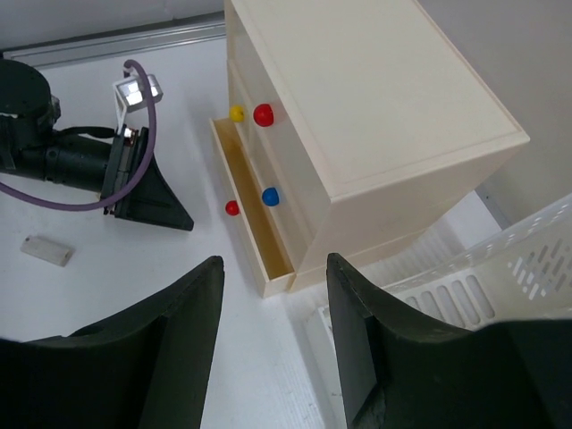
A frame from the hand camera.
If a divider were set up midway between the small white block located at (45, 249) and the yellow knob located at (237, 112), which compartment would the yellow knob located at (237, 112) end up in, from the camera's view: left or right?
right
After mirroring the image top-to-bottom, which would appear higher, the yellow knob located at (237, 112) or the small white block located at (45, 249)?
the small white block
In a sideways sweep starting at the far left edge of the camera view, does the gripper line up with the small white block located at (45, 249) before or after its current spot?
before
